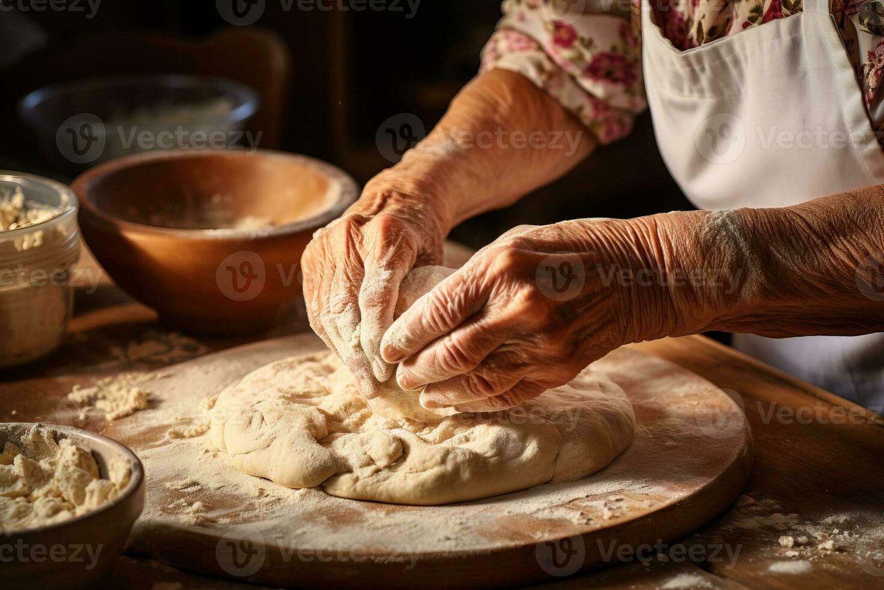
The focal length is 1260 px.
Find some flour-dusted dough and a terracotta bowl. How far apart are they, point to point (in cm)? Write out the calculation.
Flour-dusted dough: at (408, 448), depth ≈ 71.4 cm
Terracotta bowl: at (210, 230), depth ≈ 94.2 cm
Difference across the image ≈ 20.5 cm
Depth difference = 94.2 - 71.4 = 22.8 cm
Total distance = √(difference across the image² + depth difference²) = √(20.5² + 22.8²) = 30.7 cm
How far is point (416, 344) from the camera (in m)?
0.69
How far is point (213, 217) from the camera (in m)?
0.98
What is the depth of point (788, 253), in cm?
68.3
